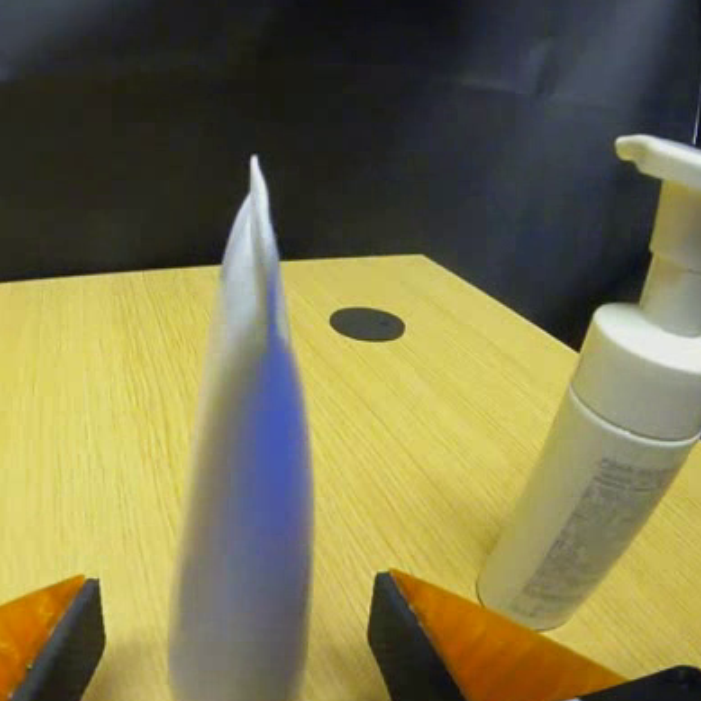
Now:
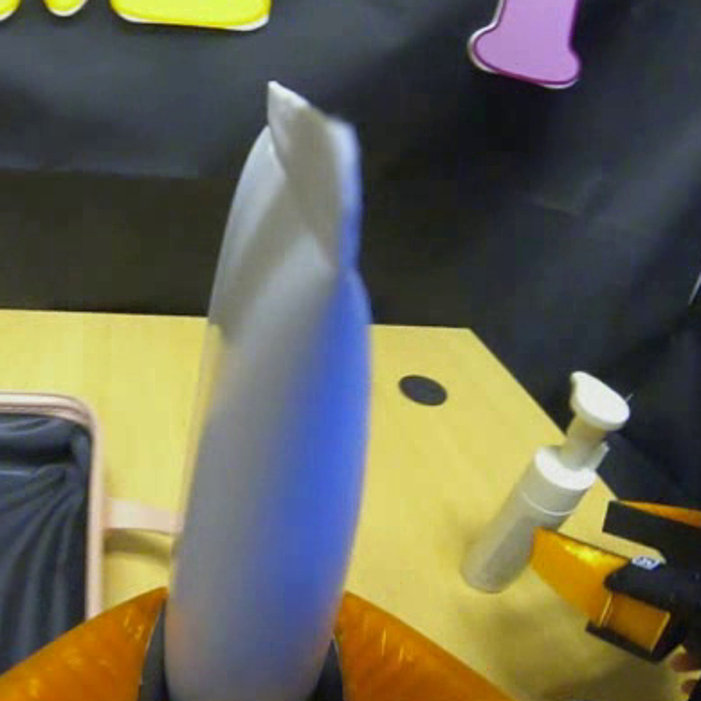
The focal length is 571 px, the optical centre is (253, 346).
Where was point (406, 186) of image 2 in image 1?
[292, 68]
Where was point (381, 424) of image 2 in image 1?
[314, 372]
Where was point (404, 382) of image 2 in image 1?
[339, 317]
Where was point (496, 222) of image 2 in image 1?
[424, 104]
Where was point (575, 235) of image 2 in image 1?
[531, 118]
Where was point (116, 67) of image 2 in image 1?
out of view
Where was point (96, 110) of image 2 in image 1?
out of view
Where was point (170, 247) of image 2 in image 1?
out of view
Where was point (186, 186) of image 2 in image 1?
out of view
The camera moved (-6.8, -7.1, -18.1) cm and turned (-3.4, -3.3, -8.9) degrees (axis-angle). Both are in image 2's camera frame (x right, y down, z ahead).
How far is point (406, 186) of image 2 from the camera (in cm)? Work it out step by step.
In image 1: (292, 68)
Lens distortion: too large to triangulate
Depth by eye ≈ 54.5 cm
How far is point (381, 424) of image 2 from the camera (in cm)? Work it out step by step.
In image 1: (314, 372)
Lens distortion: too large to triangulate
Depth by eye ≈ 49.3 cm
